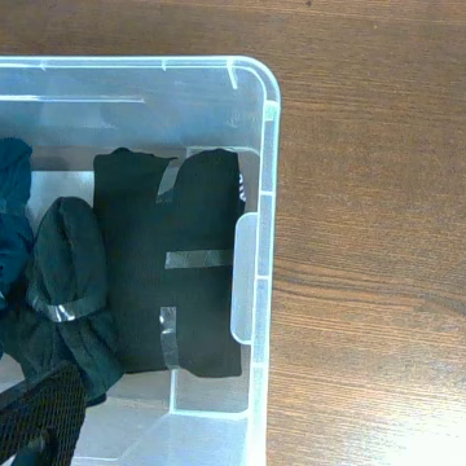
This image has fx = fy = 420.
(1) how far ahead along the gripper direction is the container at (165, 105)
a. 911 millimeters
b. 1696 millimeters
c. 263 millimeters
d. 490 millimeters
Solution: c. 263 millimeters
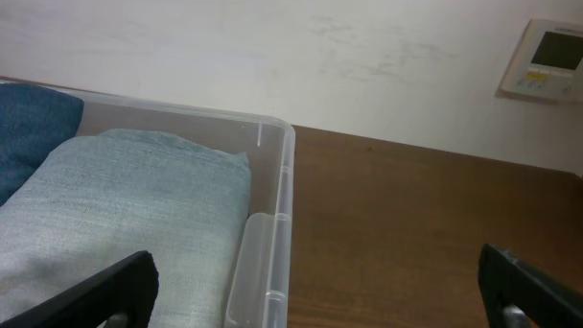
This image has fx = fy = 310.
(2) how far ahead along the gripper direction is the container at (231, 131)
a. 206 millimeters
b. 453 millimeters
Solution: a. 206 millimeters
